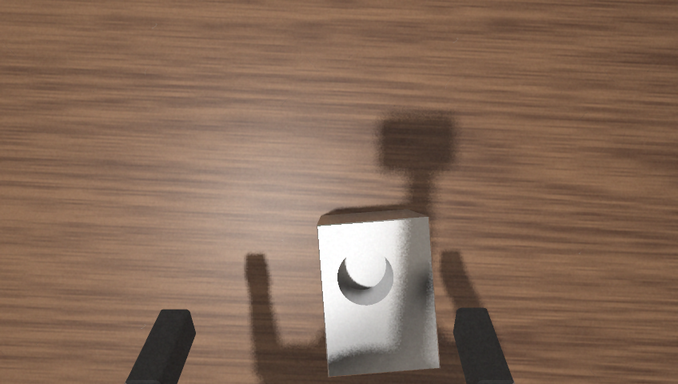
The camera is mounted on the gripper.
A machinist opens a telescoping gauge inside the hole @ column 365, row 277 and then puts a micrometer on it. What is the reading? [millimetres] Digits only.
23
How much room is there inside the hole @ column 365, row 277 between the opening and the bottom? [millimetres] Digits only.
27
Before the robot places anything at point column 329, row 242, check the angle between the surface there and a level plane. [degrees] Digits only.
0
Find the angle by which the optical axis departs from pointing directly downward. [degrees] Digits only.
1
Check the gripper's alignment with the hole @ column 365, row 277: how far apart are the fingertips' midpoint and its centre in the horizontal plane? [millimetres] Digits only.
19
